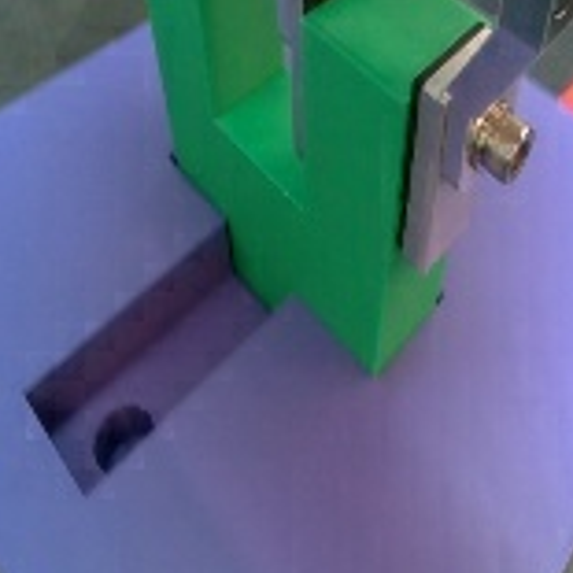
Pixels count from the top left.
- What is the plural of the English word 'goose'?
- The plural of 'goose' is 'geese'.
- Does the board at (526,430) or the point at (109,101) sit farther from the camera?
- the point at (109,101)
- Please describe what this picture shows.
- A green block with a gap in its top stands in a slotted bluish-purple base, with a metal piece and a bolt head beside it.
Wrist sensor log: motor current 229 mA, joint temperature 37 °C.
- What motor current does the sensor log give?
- The motor current is 229 mA.
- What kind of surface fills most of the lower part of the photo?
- It is a flat, smooth, bluish-purple surface with a slot cut into it.
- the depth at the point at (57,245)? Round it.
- 20 centimetres
